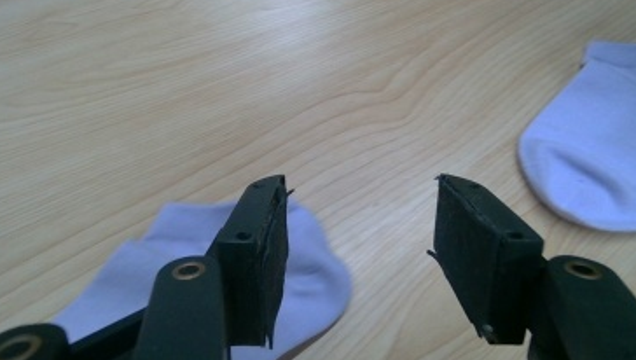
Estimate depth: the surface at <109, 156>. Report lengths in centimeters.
20.4cm
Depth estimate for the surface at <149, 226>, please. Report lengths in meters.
0.184m
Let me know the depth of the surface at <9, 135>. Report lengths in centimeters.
20.8cm
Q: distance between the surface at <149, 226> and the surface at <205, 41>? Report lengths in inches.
5.3in
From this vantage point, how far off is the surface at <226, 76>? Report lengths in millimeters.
239mm
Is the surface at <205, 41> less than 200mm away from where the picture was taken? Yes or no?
no
